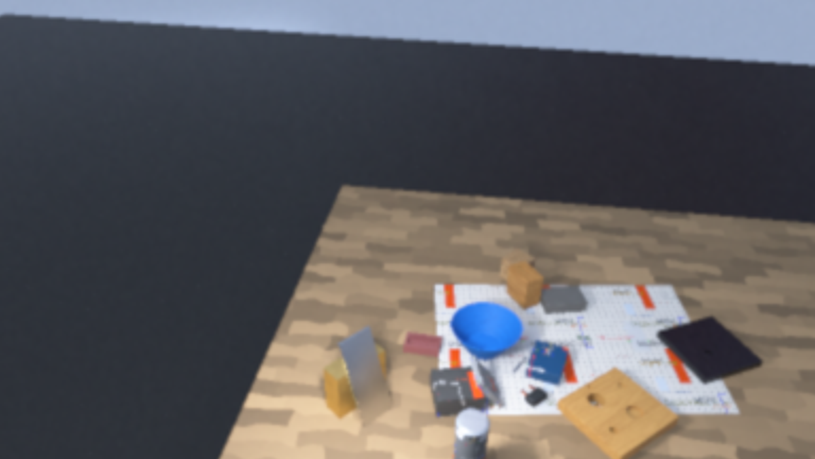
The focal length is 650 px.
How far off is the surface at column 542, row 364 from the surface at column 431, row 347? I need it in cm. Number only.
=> 22.2
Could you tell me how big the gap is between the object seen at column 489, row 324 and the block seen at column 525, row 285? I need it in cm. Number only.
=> 8.8
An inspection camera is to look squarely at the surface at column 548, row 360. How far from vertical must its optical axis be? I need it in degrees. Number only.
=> 1
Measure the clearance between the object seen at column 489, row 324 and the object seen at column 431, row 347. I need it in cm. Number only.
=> 3.6
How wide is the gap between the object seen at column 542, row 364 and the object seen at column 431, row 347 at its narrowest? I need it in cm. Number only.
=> 17.6
